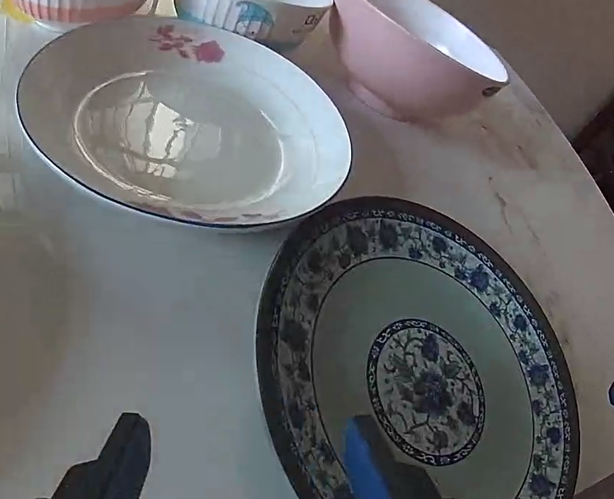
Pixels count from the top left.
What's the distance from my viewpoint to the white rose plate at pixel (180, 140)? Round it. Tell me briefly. 23 cm, roughly.
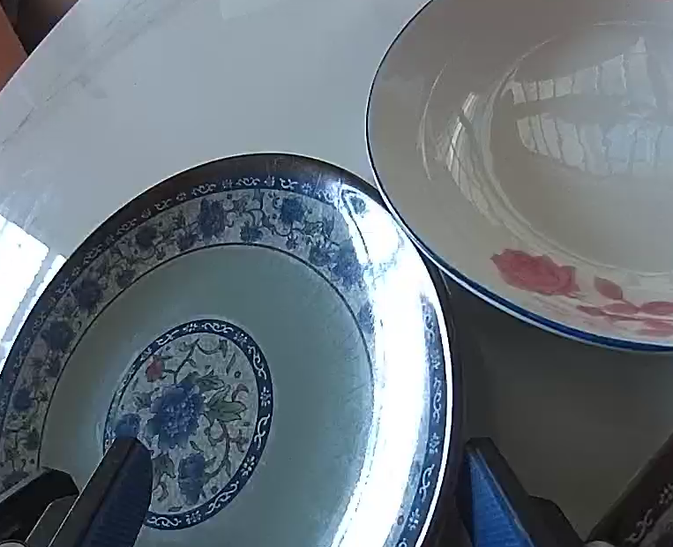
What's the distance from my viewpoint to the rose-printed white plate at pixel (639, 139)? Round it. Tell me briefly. 15 cm, roughly.
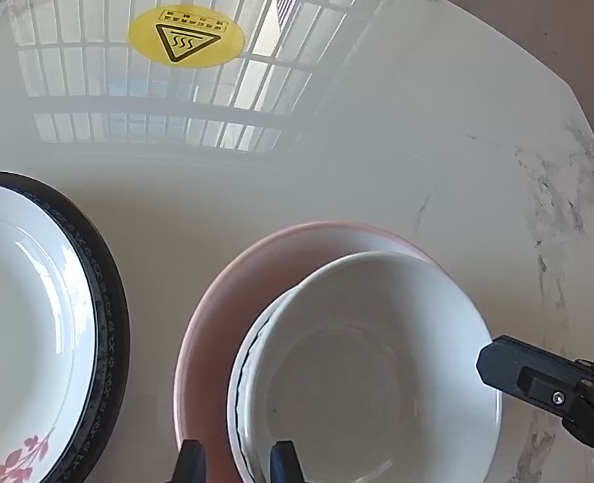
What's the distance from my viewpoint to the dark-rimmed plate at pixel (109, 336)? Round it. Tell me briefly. 16 cm, roughly.
